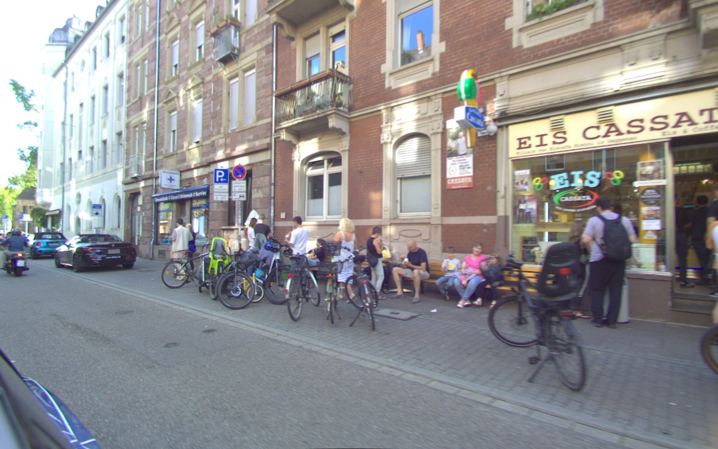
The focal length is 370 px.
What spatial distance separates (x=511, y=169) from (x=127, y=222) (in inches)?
837

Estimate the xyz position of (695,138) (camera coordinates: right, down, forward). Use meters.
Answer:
(5.44, -1.31, 5.94)

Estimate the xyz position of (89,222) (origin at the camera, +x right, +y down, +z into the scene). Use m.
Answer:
(-19.29, -0.03, 27.27)

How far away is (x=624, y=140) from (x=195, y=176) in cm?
1496

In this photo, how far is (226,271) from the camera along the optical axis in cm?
773

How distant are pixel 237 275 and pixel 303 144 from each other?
18.0 feet

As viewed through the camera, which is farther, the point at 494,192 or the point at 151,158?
the point at 151,158

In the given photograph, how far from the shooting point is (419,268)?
24.5 feet

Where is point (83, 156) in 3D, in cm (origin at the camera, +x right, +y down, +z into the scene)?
(-2033, -489, 2812)

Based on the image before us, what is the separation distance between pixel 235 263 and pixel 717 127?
8.05 meters

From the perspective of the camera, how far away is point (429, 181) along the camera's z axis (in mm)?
8860

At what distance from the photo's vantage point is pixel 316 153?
11.3m

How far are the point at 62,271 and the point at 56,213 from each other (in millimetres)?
24084

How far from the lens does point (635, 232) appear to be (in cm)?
531

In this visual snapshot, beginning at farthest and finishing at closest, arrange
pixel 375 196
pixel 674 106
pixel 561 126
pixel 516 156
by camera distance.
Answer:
1. pixel 375 196
2. pixel 516 156
3. pixel 561 126
4. pixel 674 106

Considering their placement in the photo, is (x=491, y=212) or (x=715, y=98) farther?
(x=491, y=212)

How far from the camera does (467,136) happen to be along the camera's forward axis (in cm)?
791

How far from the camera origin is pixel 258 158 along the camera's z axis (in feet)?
41.8

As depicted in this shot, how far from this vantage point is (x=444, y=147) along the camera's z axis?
27.1 ft

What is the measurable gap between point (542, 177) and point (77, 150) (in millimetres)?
34045

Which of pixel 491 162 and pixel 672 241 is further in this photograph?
pixel 491 162

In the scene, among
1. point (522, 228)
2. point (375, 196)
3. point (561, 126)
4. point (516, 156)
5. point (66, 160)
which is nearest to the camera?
point (561, 126)

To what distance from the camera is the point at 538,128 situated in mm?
6950
